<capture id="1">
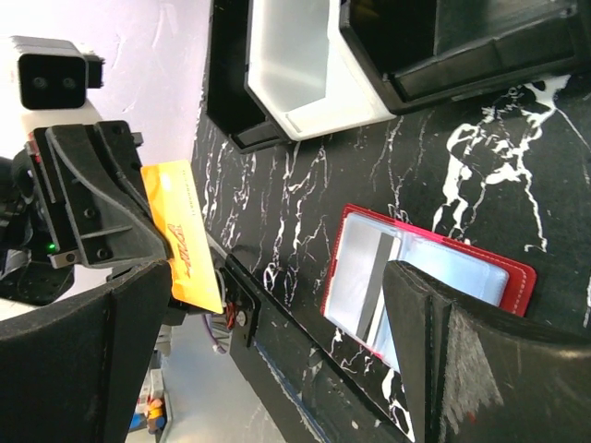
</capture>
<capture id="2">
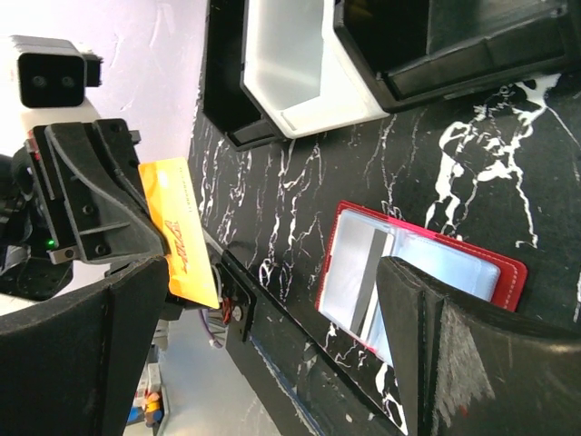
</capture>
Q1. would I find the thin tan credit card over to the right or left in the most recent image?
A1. left

